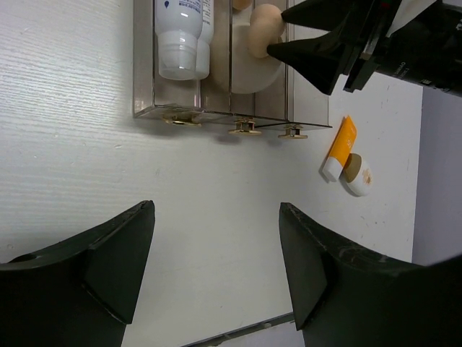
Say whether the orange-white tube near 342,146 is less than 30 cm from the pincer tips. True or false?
false
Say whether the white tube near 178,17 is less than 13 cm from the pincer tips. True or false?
false
